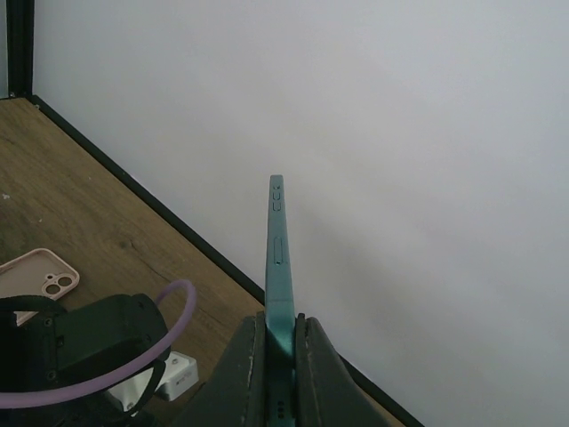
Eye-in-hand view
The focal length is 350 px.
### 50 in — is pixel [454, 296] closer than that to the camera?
yes

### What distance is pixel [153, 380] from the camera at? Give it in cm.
26.7 cm

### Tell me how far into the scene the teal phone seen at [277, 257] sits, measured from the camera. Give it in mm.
115 mm

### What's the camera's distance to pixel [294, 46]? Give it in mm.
434 mm

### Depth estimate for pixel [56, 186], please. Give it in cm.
56.6 cm

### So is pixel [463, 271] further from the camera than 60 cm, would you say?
no

